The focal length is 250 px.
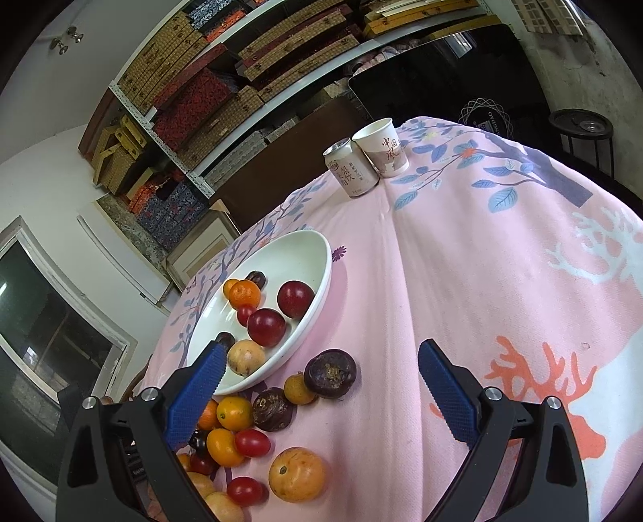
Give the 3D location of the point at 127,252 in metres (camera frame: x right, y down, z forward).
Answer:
(-1.247, -0.135, 1.211)

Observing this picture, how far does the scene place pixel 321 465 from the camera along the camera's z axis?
0.127 meters

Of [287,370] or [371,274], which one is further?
[371,274]

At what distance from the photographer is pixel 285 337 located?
252 mm

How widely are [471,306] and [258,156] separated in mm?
1165

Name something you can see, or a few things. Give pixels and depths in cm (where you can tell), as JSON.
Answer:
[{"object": "plate", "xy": [317, 289]}, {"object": "dark passion fruit", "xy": [330, 373], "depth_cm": 17.1}, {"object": "paper cup", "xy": [383, 148], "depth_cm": 32.7}, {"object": "drink can", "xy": [351, 173], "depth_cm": 36.5}]

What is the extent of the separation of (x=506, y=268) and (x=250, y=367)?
0.757 ft

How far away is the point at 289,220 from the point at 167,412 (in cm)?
46.9

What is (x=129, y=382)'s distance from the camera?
93.6 cm

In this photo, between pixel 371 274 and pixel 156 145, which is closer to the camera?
pixel 371 274

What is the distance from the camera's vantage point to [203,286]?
56.8 cm

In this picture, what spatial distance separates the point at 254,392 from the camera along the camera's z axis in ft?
0.761

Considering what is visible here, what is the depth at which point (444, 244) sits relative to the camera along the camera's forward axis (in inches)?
7.91

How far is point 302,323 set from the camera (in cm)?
20.6

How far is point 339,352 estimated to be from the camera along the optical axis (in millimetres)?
182

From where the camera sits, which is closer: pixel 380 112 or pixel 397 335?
pixel 397 335

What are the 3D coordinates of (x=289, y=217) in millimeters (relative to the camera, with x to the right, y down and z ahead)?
(-72, -121, 516)

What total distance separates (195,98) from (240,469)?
1.258 m
